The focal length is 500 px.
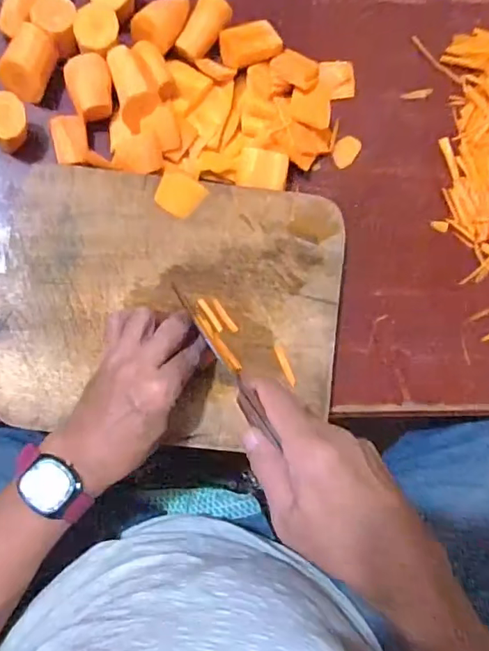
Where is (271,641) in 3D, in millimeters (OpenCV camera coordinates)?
(12, 173, 266)

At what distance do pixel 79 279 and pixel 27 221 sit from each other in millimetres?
68

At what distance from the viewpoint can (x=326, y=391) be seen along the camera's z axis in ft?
1.474

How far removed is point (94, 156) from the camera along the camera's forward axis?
431mm

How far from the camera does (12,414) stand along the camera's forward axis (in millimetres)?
392

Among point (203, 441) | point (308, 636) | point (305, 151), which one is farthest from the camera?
point (305, 151)

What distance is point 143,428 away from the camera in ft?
1.146

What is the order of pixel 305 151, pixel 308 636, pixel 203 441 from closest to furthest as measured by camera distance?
pixel 308 636, pixel 203 441, pixel 305 151

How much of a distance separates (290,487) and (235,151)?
0.989ft

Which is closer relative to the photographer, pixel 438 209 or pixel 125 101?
pixel 125 101

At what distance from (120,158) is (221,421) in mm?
254

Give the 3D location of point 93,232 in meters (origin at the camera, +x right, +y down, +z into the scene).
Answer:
(-0.136, -0.080, 0.421)

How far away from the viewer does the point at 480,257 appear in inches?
20.84

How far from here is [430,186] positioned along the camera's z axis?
0.528 metres

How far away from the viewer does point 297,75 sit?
0.480 m

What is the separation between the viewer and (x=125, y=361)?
0.357 m

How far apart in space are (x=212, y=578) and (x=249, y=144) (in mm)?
361

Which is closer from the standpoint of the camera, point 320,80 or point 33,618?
point 33,618

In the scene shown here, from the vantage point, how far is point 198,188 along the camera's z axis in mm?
445

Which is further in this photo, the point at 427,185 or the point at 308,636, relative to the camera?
the point at 427,185

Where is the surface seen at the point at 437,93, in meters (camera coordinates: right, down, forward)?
(0.179, -0.225, 0.533)

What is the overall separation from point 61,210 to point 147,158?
9.2 cm

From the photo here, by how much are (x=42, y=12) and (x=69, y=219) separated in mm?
183
